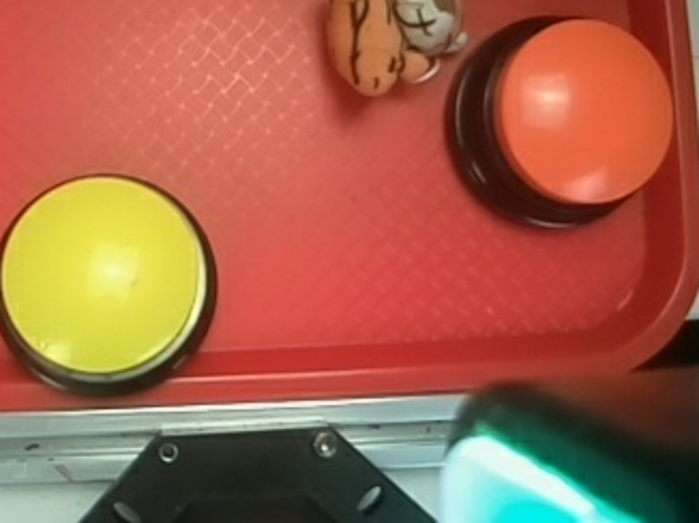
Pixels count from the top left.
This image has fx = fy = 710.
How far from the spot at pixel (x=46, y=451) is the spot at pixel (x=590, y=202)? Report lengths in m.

Around 0.226 m

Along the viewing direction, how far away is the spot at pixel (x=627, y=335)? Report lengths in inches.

Around 12.2 in

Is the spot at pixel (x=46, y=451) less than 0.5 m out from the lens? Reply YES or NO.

YES

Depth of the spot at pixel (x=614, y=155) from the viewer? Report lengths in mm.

Around 285 mm

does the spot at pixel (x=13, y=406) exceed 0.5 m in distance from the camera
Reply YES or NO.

NO

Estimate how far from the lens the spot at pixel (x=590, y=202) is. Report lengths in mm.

Around 285 mm

